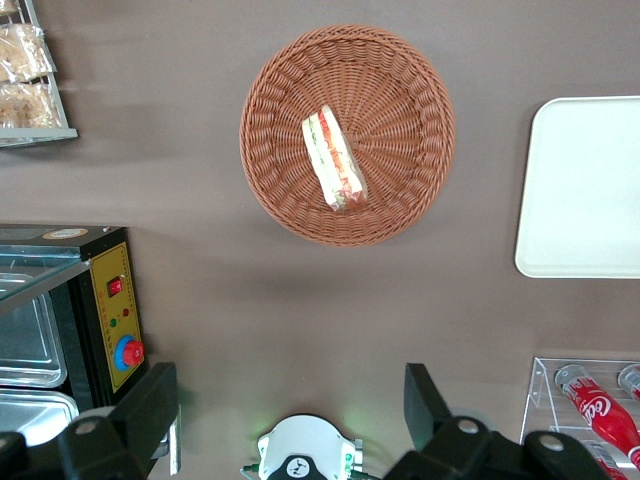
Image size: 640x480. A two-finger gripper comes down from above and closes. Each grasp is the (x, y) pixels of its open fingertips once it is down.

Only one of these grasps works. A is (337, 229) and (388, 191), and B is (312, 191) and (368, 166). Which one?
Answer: B

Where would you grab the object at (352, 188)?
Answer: [[315, 187], [364, 169]]

